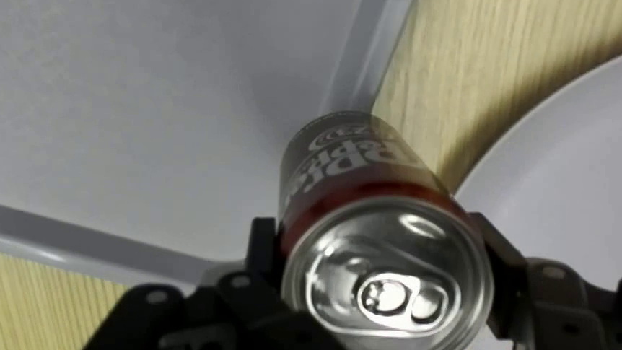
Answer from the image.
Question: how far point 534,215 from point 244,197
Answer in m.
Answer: 0.154m

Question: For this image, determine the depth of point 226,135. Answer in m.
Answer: 0.266m

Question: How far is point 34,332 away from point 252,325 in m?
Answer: 0.281m

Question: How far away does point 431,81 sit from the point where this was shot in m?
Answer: 0.262m

